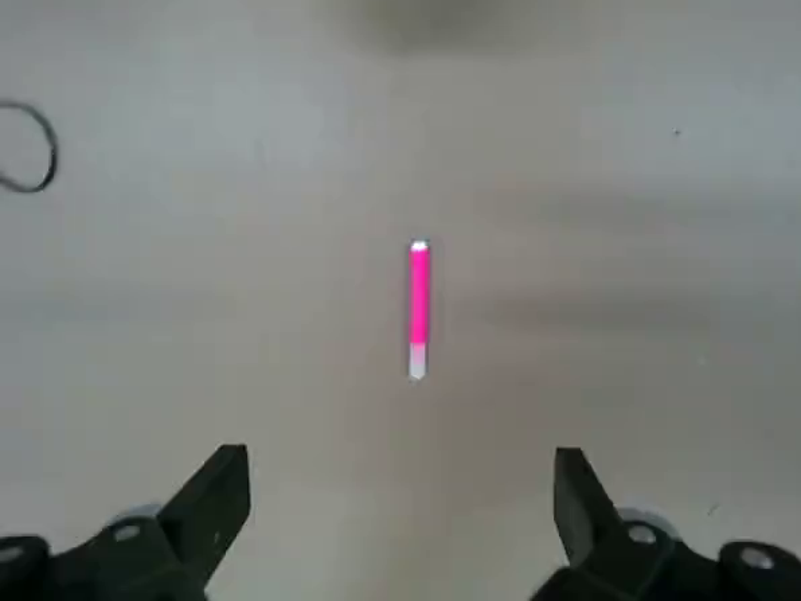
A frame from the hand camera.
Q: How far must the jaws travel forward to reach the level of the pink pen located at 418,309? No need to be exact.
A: roughly 13 in
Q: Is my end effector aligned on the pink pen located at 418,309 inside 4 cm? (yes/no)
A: yes
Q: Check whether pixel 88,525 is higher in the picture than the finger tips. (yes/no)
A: no
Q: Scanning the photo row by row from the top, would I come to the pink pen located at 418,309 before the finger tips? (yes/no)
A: yes
